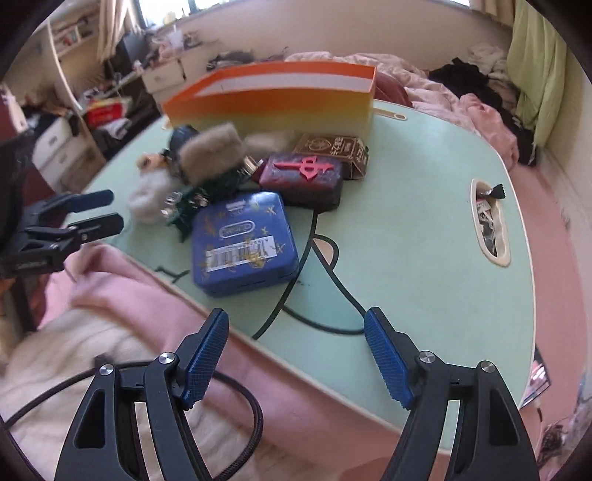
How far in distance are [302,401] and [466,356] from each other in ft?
0.346

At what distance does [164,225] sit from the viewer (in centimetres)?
18.4

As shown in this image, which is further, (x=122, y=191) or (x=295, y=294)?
(x=122, y=191)

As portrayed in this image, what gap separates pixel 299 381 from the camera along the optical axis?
0.367 feet

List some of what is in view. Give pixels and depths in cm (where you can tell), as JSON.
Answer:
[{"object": "brown packet", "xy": [333, 148], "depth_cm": 18.2}, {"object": "black cable", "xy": [258, 425]}, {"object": "blue tin", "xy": [244, 244], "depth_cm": 13.6}, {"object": "red character", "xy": [308, 166], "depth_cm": 16.1}]

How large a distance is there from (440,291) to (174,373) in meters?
0.155

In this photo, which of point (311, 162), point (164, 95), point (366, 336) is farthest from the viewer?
point (164, 95)

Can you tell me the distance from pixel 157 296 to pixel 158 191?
0.311ft

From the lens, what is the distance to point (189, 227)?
165 mm

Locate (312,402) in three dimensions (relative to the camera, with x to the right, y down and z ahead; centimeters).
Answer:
(0.9, 8.1, 10.4)

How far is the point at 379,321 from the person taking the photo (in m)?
0.097

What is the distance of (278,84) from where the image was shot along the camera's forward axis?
0.872ft

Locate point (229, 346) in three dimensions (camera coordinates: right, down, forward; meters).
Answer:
(-0.040, 0.057, 0.126)

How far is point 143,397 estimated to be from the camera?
5.5 centimetres

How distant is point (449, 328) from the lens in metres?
0.115

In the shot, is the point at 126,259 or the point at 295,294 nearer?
the point at 295,294

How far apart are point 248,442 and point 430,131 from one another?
361 millimetres

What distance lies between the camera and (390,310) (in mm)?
128
